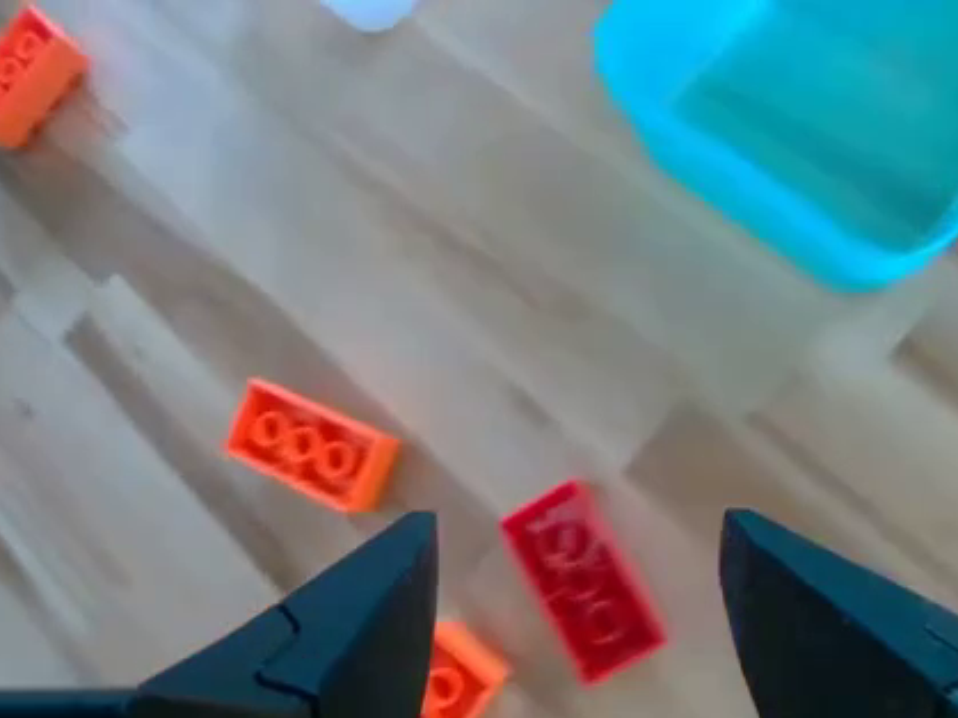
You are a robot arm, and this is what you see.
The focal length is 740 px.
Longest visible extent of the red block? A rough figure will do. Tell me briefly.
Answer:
around 6 cm
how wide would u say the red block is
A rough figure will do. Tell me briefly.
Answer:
I'd estimate 3 cm.
